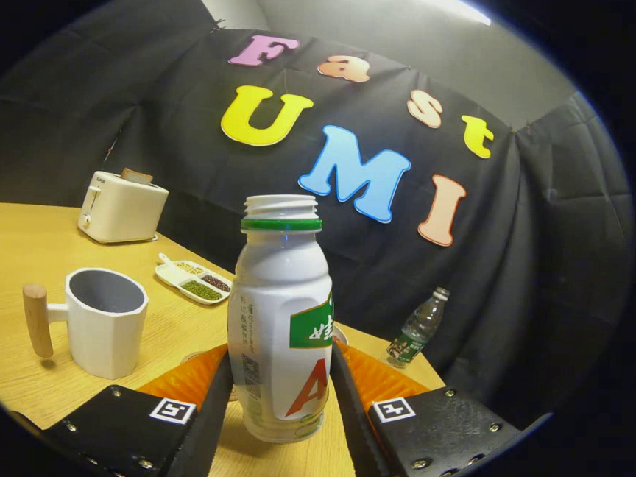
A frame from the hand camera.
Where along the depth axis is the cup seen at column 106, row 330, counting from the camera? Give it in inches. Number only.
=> 4.5
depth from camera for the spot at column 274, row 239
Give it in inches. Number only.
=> 3.7
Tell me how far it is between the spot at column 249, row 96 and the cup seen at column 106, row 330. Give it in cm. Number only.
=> 91.9
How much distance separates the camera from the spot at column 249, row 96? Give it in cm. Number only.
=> 72.1
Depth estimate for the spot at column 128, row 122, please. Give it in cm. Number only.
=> 69.0
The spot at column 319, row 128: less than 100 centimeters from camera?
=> yes
